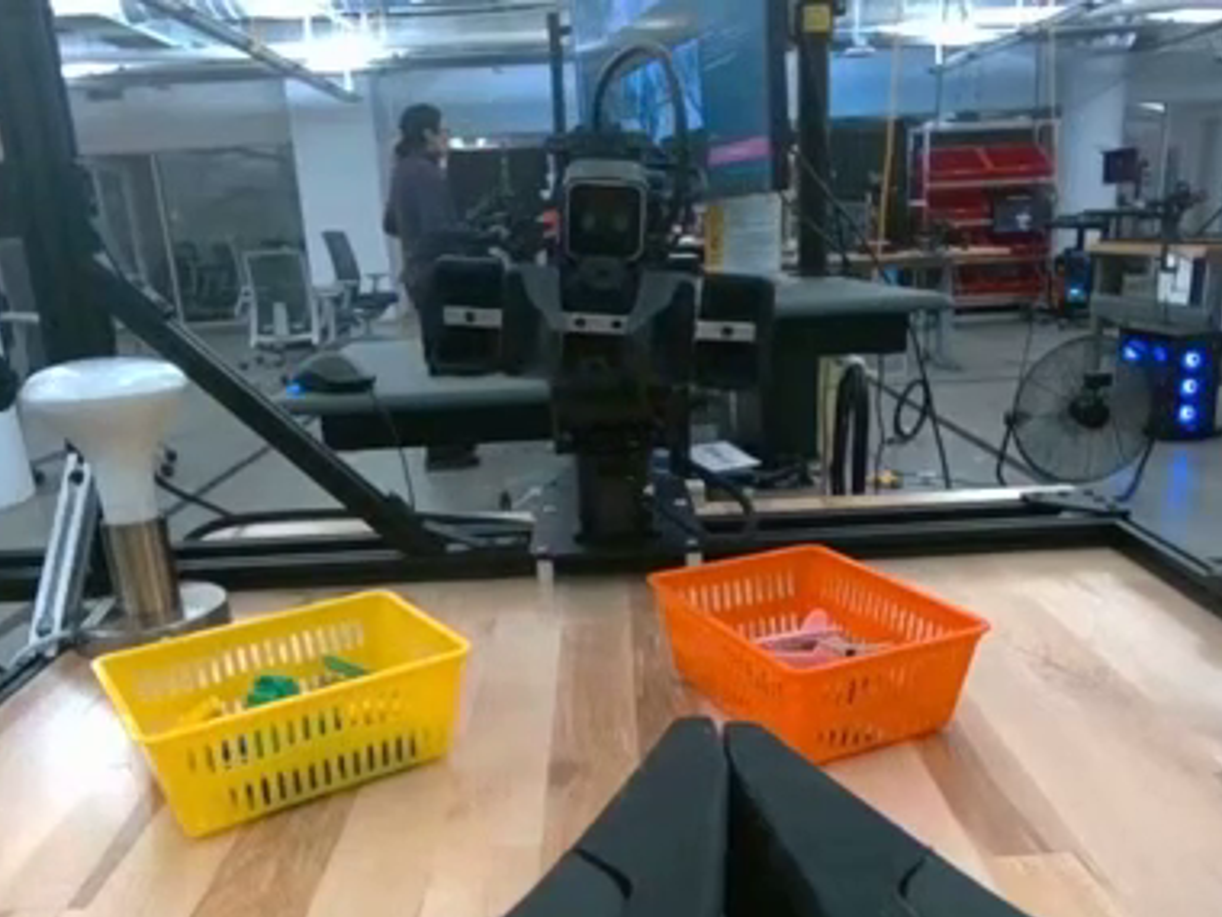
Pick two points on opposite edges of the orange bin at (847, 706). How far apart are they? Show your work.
Real span ~ 17.4 cm
Opposite edges: (650, 578), (950, 712)
Span in the image = sqrt((950 - 650)**2 + (712 - 578)**2) = 329 px
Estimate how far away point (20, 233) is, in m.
0.686
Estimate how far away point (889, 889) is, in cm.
6.9
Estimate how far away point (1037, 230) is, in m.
4.769
